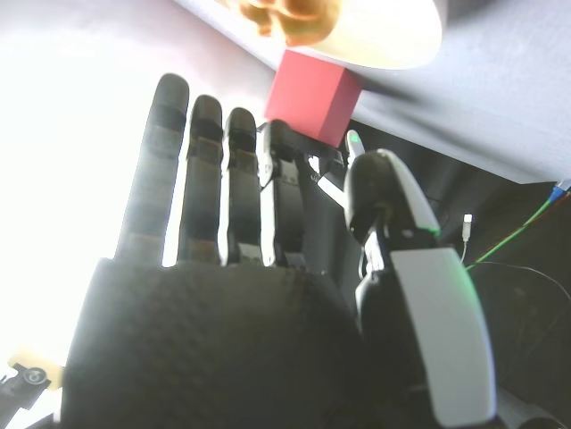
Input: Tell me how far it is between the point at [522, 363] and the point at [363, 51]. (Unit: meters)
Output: 1.179 m
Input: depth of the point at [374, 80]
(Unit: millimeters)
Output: Close to 440 mm.
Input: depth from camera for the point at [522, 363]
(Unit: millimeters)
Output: Approximately 982 mm.
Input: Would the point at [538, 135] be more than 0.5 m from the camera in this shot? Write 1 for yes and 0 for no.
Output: 0
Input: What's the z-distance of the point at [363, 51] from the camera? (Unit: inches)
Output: Close to 10.0 in.
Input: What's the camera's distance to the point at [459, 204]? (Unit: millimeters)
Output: Somewhere near 1023 mm.
